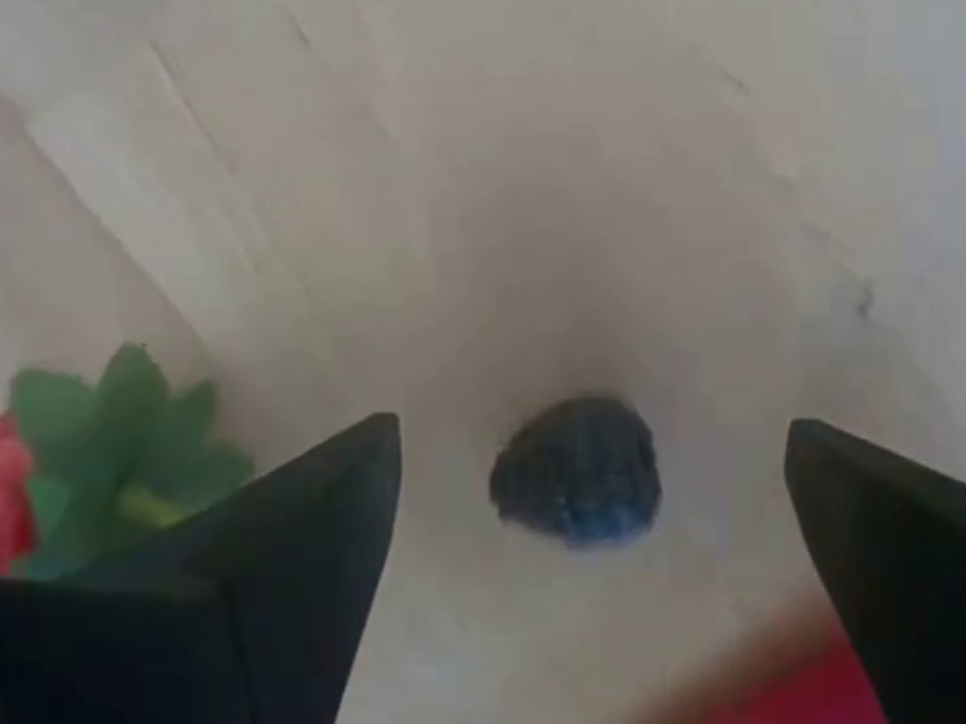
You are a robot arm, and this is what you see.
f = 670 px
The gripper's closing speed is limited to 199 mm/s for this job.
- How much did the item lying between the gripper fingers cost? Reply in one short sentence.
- I can't tell its price from the photo.
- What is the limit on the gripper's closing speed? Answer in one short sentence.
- The closing speed is limited to 199 mm/s.
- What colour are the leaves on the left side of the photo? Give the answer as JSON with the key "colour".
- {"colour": "green"}
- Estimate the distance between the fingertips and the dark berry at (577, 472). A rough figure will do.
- ~0.01 m.
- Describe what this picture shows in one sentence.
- A small, dark, rounded object lies on a pale surface between two black gripper fingers, with green leaves and something red at the left and a blurry red shape at the lower right.
